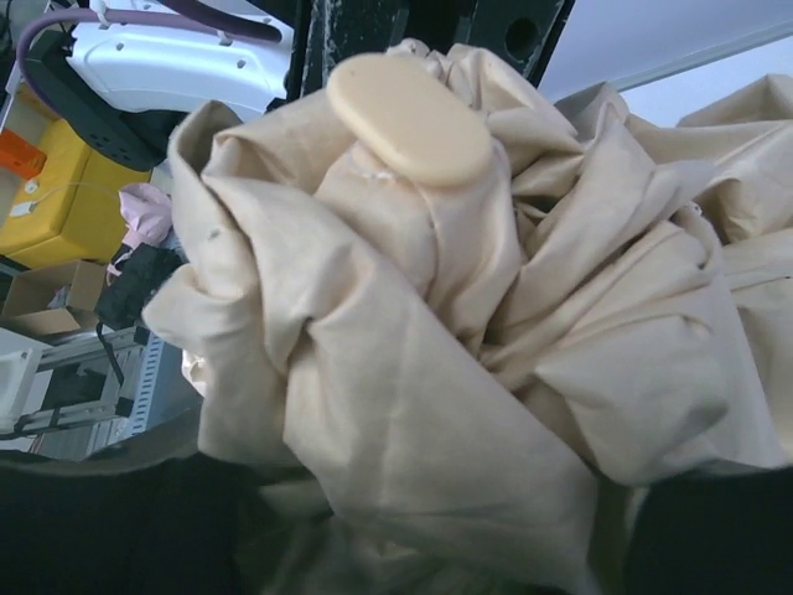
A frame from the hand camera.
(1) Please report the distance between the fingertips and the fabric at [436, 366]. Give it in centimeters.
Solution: 8.7
